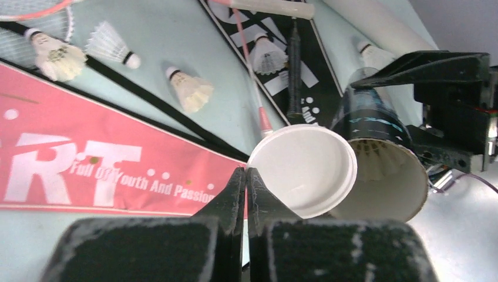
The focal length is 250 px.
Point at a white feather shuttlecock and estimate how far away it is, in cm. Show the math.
Location: (270, 58)
Endpoints: (254, 47), (278, 70)
Size in the image = sqrt((278 - 254)**2 + (70 - 47)**2) = 33 px
Actual size ~ 6.7 cm
Depth = focal length * actual size / size in the image = 250 * 6.7 / 33 = 50.8 cm
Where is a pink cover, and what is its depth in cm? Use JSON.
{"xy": [88, 161], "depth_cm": 38.7}
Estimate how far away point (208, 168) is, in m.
0.437
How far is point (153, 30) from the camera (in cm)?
46.9
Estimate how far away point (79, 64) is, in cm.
41.1
